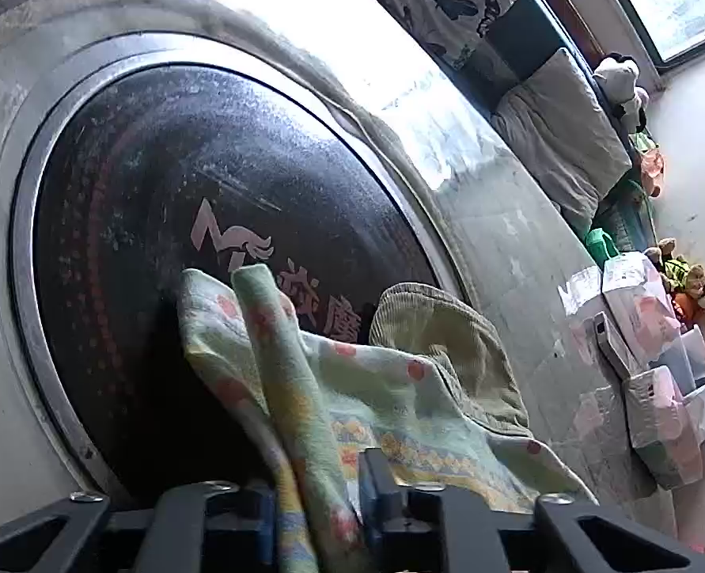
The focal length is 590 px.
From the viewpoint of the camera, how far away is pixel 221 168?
23.1 centimetres

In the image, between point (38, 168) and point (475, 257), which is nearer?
point (38, 168)

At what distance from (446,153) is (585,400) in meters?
0.236

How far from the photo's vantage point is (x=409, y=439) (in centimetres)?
21.2

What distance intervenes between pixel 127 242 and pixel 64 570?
13.2 cm

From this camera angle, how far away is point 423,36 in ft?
5.702

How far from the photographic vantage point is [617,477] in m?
0.468

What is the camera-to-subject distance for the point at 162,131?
0.698ft

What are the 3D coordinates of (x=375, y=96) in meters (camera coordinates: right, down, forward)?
(0.016, -0.126, 0.376)

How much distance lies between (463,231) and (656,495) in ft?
1.385

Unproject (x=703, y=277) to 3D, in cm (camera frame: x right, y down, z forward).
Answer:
(136.5, -5.2, 199.7)

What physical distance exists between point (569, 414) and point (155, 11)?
1.263ft

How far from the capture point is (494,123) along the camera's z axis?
6.289 feet

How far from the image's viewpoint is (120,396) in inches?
6.20

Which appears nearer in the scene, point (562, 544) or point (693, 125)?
point (562, 544)

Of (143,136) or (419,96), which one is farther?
(419,96)

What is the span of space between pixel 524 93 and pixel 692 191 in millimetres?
1020

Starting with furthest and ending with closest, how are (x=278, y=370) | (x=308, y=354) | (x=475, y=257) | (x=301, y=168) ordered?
(x=475, y=257), (x=301, y=168), (x=308, y=354), (x=278, y=370)

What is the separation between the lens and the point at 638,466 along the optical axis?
0.539 metres

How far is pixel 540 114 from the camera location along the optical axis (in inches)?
79.80

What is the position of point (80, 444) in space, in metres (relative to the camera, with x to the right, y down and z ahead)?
(-0.072, 0.042, 0.141)

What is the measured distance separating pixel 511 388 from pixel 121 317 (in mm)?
212

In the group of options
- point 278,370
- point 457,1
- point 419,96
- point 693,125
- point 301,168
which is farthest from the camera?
point 693,125
